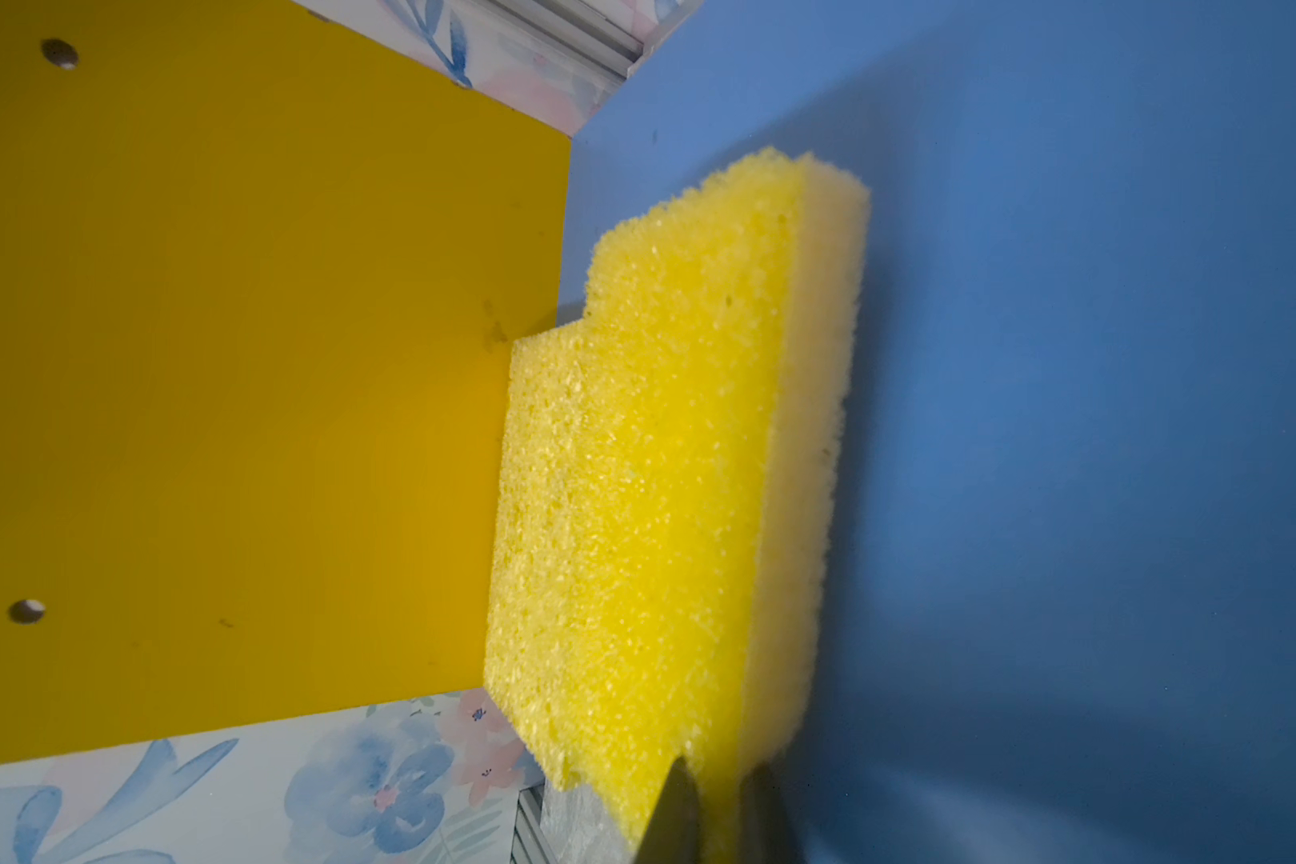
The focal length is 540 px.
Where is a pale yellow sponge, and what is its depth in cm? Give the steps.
Position in the image: (672, 434)
Opposite edges: (623, 829), (703, 185)
Span in the image = sqrt((703 - 623)^2 + (829 - 185)^2) = 649 px
Physical span ≈ 11.1 cm
Distance from the camera = focal length * physical span / span in the image = 540 * 11.1 / 649 = 9.2 cm
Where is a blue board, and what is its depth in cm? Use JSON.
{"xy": [1168, 728], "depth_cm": 5.6}
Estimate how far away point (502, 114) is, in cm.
19.1
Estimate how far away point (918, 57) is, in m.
0.084
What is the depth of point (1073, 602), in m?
0.063
